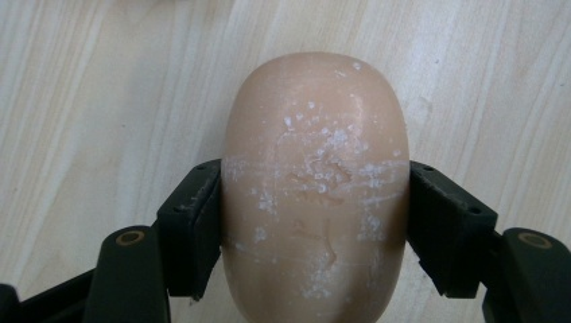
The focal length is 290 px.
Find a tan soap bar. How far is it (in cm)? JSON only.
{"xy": [315, 158], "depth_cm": 7.3}
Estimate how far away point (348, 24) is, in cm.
13.3
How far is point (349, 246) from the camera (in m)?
0.074
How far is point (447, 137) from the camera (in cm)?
13.6
